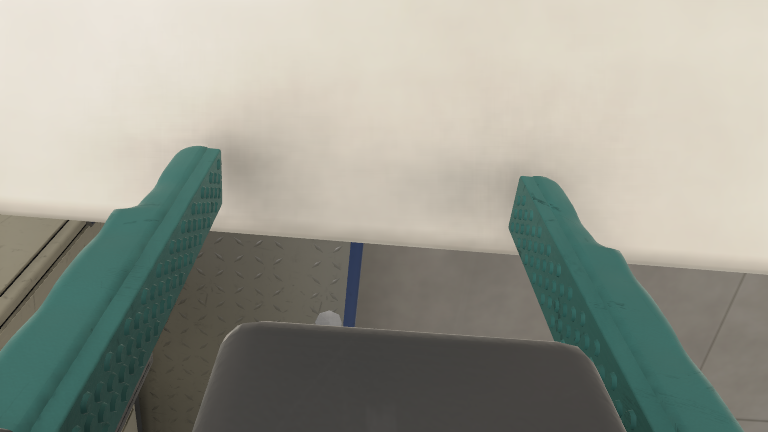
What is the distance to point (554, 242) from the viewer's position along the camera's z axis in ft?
0.445

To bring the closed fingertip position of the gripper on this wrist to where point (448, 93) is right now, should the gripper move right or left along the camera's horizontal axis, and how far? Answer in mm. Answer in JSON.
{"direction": "right", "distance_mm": 22}

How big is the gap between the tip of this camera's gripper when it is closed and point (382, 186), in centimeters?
1.5

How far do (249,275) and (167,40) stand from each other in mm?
755

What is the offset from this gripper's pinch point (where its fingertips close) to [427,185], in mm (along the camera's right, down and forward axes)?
(17, -2, 15)

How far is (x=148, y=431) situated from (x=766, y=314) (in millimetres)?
1146

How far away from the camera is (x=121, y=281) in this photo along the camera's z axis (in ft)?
0.344

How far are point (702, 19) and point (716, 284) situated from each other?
110.2 cm

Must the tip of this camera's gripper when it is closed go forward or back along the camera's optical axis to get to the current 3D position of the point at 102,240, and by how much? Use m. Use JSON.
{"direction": "back", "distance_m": 0.053}

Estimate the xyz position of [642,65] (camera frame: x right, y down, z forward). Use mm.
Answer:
(71, -41, 167)

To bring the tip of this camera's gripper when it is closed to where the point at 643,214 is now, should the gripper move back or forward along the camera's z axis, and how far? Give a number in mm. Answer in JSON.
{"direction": "forward", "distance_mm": 21}

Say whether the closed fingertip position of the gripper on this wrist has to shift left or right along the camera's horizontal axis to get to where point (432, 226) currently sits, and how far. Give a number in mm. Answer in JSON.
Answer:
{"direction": "right", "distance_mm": 19}

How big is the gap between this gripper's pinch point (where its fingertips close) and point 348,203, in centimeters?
1.9

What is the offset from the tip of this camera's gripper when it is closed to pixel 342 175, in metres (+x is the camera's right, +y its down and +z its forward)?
(-0.009, -0.005, 0.013)

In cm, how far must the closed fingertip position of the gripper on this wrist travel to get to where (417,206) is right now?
2.3

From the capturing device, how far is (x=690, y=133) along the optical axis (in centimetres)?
17.7

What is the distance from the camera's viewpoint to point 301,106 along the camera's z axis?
0.171 m

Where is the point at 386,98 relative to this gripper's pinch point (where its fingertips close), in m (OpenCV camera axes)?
(0.005, -0.025, 0.002)

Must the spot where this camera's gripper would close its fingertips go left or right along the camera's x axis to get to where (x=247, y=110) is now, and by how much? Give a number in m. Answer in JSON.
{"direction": "left", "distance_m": 0.034}

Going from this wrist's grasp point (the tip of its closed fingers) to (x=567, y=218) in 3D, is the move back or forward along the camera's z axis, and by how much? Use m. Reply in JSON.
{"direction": "back", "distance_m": 0.023}
